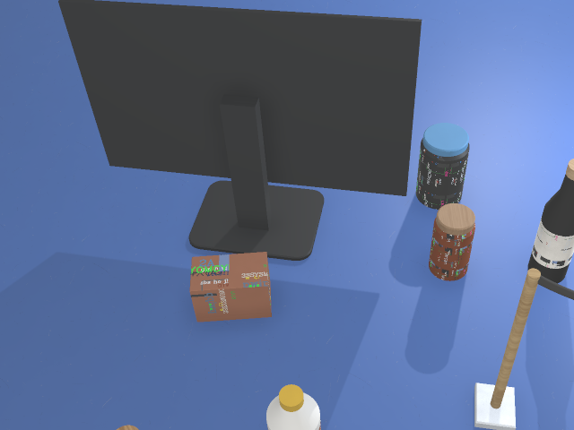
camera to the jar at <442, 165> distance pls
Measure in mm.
approx. 1207 millimeters
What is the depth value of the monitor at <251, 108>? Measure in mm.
approx. 1075 millimeters
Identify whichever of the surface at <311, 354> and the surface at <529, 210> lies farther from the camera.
the surface at <529, 210>
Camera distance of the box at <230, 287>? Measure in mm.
approx. 1091 millimeters
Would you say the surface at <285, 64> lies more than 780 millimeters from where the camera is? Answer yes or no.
yes
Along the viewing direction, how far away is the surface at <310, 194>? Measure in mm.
approx. 1321 millimeters
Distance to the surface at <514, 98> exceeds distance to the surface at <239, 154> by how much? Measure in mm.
approx. 354 millimeters
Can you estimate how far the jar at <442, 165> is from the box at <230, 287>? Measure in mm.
approx. 412 millimeters
